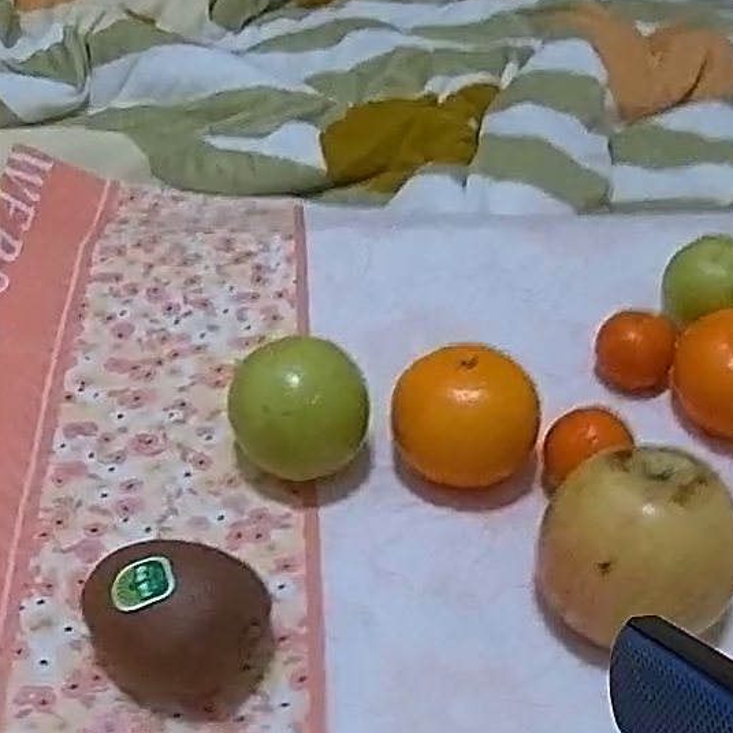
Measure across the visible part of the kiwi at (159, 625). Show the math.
Physical size: about 6.3 cm
Endpoints: (82, 617), (274, 639)
Apparent size = sqrt((274 - 82)^2 + (639 - 617)^2) = 193 px
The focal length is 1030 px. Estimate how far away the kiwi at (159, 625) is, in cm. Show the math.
Depth = focal length * physical size / apparent size = 1030 * 6.3 / 193 = 33.6 cm
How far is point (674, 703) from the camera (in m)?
0.120
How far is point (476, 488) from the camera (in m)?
0.401
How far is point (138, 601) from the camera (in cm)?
31.9
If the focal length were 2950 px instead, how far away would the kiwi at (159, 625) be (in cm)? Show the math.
Depth = focal length * physical size / apparent size = 2950 * 6.3 / 193 = 96.3 cm
